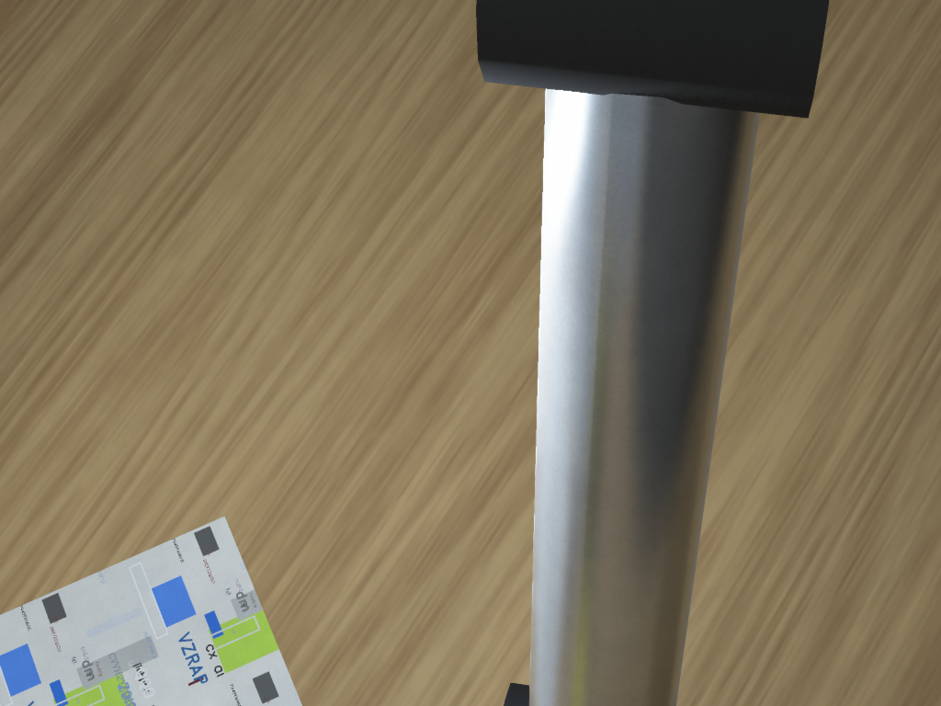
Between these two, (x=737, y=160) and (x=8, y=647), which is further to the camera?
(x=8, y=647)

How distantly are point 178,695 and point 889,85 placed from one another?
460mm

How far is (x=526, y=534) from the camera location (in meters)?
0.852

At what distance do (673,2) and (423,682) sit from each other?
514 millimetres

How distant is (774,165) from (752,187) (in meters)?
0.016

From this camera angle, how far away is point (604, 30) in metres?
0.373

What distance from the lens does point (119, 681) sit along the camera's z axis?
0.837m

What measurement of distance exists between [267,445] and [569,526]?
0.382 meters

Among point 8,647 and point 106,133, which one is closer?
point 8,647

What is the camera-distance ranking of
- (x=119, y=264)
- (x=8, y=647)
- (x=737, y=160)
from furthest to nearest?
(x=119, y=264) → (x=8, y=647) → (x=737, y=160)

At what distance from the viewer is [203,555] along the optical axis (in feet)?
2.816

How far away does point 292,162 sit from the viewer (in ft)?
3.078

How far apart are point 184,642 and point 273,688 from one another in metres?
0.048

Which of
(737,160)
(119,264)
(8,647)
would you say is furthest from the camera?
(119,264)

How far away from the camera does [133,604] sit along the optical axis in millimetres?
851

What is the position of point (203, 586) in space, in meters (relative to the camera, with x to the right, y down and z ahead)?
(-0.123, 0.108, 0.852)

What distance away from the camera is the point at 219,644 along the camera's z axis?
84.1cm

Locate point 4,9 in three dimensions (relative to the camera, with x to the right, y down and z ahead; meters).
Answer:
(-0.249, -0.184, 0.987)

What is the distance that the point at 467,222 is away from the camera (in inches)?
36.14

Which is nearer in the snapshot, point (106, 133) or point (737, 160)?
point (737, 160)

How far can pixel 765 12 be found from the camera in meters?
0.364

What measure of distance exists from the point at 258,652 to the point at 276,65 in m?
0.311

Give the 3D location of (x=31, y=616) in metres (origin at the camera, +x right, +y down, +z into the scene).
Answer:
(-0.203, 0.122, 0.852)
